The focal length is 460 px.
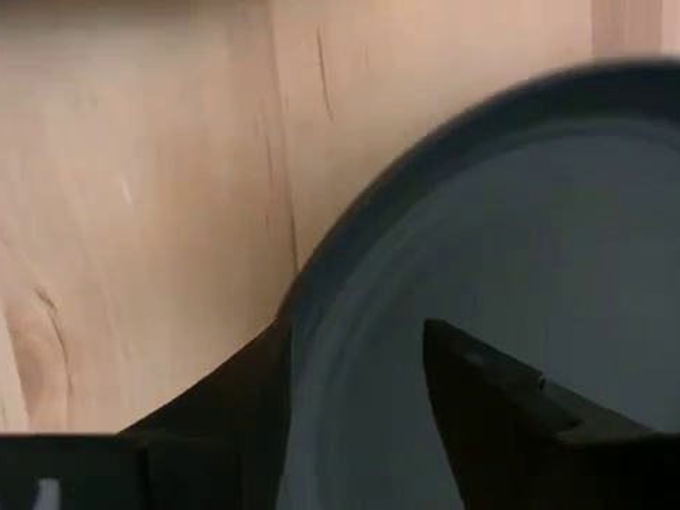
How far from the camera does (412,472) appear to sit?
0.167 meters

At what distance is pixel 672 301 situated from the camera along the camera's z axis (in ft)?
0.579

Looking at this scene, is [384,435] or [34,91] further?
[384,435]

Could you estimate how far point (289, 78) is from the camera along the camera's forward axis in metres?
0.147

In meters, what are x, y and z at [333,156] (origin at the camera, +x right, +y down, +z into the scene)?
(-0.002, -0.033, 0.156)

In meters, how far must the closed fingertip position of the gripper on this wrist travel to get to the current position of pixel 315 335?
0.043

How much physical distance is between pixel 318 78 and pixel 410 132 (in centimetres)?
3.7

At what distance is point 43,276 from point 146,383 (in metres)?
0.048

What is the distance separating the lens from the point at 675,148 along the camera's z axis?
0.545ft

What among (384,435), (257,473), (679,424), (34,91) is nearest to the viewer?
(257,473)

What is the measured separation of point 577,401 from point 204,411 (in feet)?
0.178

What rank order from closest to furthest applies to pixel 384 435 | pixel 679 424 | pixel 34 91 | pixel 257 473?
pixel 257 473 < pixel 34 91 < pixel 384 435 < pixel 679 424

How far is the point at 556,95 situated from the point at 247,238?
112 mm

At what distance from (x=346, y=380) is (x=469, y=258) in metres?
0.059

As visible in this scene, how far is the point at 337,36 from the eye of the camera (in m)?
0.149

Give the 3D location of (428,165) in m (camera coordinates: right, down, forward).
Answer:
(0.028, -0.029, 0.149)

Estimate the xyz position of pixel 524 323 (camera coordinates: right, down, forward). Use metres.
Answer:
(0.066, 0.025, 0.167)

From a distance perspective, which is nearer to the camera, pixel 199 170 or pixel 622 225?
pixel 199 170

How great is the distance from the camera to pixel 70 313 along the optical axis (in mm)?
144

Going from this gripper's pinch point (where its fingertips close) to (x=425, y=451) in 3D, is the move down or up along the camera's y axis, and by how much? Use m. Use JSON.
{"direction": "down", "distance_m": 0.052}

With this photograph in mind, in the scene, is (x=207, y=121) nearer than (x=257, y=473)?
No

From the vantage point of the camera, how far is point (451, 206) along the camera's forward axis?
6.06 inches

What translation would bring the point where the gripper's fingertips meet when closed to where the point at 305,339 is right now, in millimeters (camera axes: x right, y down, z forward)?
(-17, 8, 39)

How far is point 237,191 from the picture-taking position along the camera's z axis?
15.0cm

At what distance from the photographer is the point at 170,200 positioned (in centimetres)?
14.6

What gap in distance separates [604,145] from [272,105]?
114 millimetres

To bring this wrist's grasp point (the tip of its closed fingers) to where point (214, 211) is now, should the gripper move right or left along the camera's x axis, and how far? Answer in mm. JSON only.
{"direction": "left", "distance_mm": 47}
